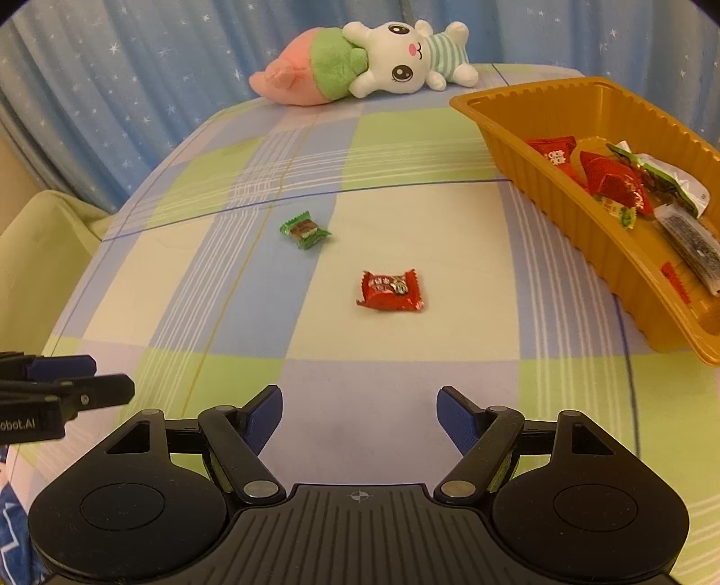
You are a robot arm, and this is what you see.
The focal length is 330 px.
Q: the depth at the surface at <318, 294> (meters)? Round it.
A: It's about 0.24 m away.
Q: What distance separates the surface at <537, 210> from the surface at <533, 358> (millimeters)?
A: Somewhere around 131 mm.
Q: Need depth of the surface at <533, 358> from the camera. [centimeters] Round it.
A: The surface at <533, 358> sits about 17 cm away.
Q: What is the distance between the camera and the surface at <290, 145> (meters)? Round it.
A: I'd say 0.40 m.
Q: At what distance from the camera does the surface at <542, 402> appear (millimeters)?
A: Somewhere near 158 mm.
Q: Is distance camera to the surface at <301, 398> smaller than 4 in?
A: No
